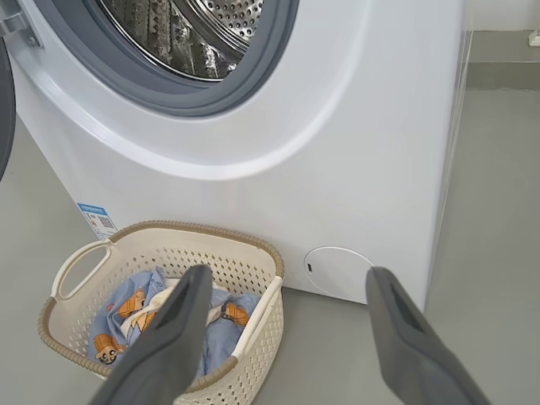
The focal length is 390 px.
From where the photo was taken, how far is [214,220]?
1.767ft

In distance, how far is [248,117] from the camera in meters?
0.420

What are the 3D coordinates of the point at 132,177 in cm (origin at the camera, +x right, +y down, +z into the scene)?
(-19.2, -3.4, 54.8)

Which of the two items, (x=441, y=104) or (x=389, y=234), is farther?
(x=389, y=234)

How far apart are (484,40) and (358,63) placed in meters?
0.874

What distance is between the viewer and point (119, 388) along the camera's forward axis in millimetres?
64

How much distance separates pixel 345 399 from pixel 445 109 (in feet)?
1.116

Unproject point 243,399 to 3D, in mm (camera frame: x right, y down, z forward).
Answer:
(-29, 213, 418)

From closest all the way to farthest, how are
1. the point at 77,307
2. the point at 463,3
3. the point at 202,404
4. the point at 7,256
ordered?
the point at 463,3
the point at 202,404
the point at 77,307
the point at 7,256

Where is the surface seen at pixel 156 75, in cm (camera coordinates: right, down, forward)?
(-13.7, -15.1, 47.3)

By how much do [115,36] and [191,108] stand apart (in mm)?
142

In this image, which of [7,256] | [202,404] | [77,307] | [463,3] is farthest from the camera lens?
[7,256]

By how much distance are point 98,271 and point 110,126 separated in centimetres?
19.7

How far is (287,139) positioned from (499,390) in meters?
0.365

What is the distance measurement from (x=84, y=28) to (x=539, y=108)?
0.909m

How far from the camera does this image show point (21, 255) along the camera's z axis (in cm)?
77.8

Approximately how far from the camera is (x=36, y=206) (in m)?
0.911

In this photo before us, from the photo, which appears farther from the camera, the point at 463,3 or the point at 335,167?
the point at 335,167

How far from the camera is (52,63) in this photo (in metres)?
0.488

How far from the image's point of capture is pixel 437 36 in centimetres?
27.8

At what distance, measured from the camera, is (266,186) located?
0.452 metres

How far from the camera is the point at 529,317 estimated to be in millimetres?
488

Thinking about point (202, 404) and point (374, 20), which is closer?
point (374, 20)
